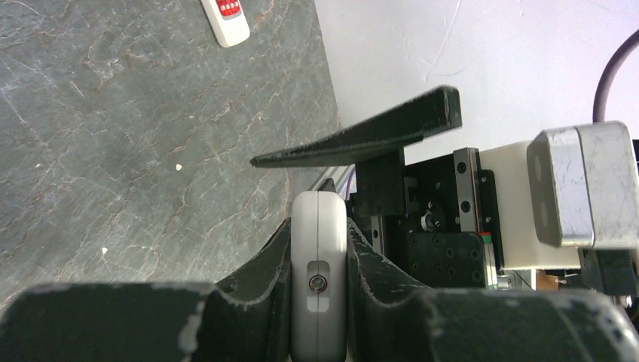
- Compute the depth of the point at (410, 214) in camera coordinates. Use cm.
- 19 cm
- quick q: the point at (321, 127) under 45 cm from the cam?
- No
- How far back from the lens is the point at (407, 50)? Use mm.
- 677 mm
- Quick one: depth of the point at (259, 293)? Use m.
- 0.07 m
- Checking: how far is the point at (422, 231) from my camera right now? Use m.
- 0.19 m
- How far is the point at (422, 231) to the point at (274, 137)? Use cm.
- 33 cm
